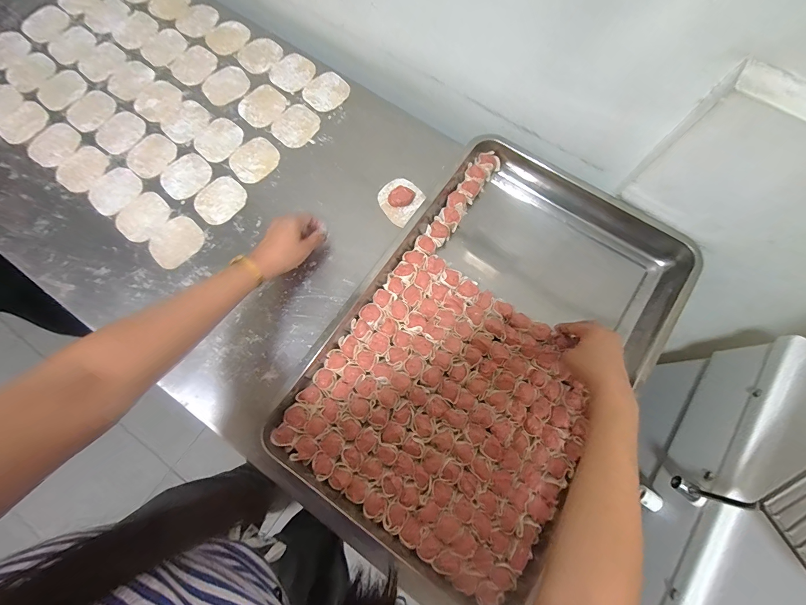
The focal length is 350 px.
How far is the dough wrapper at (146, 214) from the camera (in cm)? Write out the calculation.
Opposite edges: (161, 198), (124, 236)
Real size ≈ 8.9 cm
Size in pixels = √((161 - 124)² + (236 - 198)²) = 53 px
Distance = focal length · real size / size in pixels = 350 · 8.9 / 53 = 58.8 cm
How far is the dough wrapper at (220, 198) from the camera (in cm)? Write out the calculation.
Opposite edges: (201, 217), (240, 183)
Real size ≈ 8.7 cm
Size in pixels = √((240 - 201)² + (217 - 183)²) = 52 px
Distance = focal length · real size / size in pixels = 350 · 8.7 / 52 = 58.6 cm
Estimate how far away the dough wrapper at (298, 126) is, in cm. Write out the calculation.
Opposite edges: (310, 109), (282, 143)
Real size ≈ 8.0 cm
Size in pixels = √((310 - 282)² + (143 - 109)²) = 44 px
Distance = focal length · real size / size in pixels = 350 · 8.0 / 44 = 63.6 cm
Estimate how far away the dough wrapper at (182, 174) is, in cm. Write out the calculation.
Opposite edges: (166, 192), (205, 160)
Real size ≈ 8.7 cm
Size in pixels = √((205 - 166)² + (192 - 160)²) = 50 px
Distance = focal length · real size / size in pixels = 350 · 8.7 / 50 = 60.9 cm
